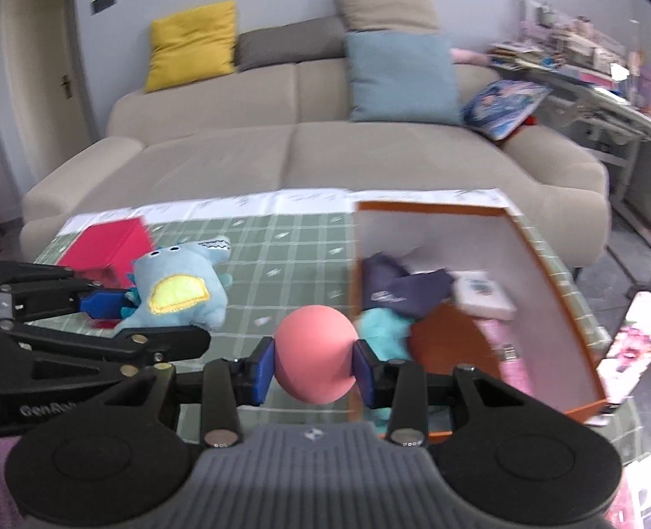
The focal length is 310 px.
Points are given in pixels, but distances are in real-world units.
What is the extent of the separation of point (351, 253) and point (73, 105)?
329.8cm

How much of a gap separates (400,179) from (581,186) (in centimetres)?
61.7

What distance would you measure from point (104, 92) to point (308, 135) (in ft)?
4.41

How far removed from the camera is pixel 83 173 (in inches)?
36.17

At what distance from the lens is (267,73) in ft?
3.82

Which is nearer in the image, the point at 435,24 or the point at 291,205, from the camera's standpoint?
the point at 291,205

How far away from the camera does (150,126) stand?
48.15 inches

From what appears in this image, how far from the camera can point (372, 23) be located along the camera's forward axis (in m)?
1.07

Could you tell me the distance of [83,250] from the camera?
353mm

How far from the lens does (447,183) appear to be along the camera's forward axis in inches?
28.23

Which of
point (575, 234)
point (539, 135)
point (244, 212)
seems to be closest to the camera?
point (244, 212)

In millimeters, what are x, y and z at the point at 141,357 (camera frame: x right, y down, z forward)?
(-67, 34, 98)

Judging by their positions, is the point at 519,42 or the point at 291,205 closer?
the point at 291,205

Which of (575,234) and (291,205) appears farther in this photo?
(575,234)

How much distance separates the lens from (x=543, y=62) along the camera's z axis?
1.00 meters

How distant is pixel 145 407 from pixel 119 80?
1.92 meters

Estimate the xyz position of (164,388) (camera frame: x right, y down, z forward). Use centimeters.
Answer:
(-4.2, 3.2, 7.1)

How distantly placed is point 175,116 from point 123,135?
0.31 meters

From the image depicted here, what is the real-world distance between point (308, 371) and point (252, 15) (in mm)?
1612

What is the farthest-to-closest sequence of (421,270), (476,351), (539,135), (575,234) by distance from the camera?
1. (539,135)
2. (575,234)
3. (421,270)
4. (476,351)

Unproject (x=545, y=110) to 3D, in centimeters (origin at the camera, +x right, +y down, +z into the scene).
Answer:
(104.8, -73.2, 110.5)

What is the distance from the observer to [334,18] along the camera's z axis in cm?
111.0

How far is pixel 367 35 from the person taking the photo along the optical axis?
1.04 metres
